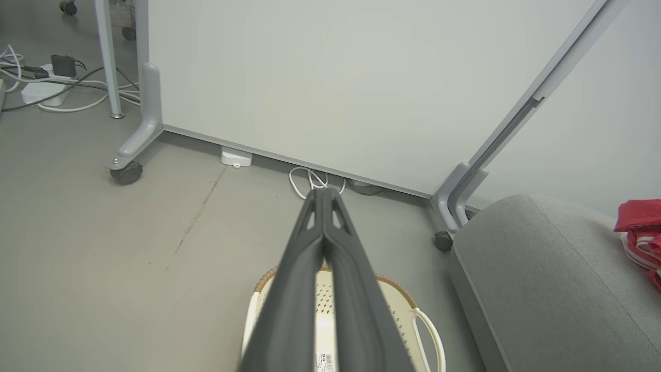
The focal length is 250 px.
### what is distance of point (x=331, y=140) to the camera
75.1 centimeters

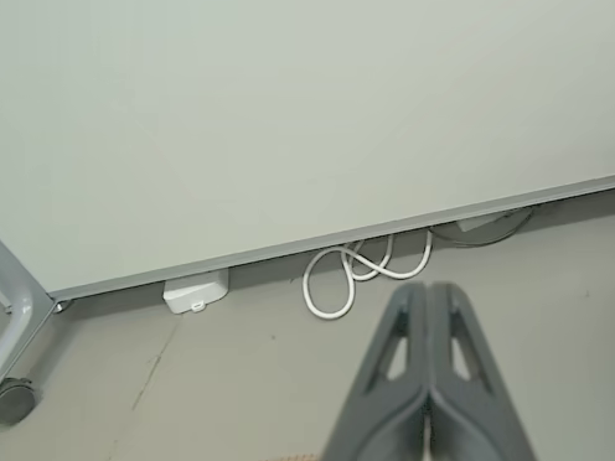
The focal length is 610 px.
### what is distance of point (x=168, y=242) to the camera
90.5 centimeters

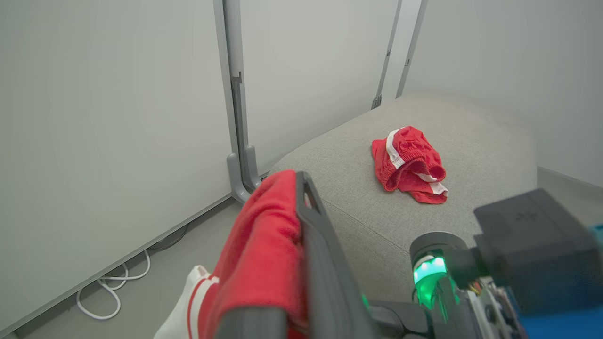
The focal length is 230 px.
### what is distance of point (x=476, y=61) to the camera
104.5 centimeters

